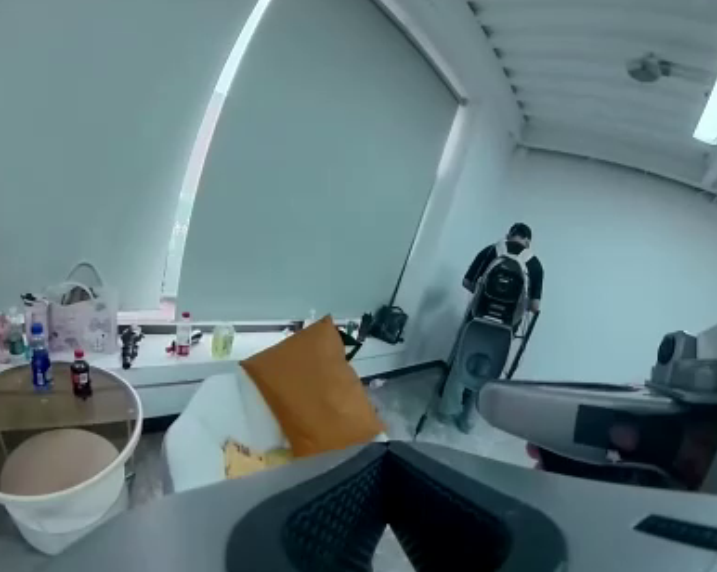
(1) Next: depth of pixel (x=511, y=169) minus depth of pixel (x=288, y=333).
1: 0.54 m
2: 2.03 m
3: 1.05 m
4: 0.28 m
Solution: 3
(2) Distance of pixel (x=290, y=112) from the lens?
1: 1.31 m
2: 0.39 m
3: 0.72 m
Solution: 1
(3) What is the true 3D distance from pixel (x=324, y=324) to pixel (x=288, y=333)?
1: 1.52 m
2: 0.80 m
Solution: 2
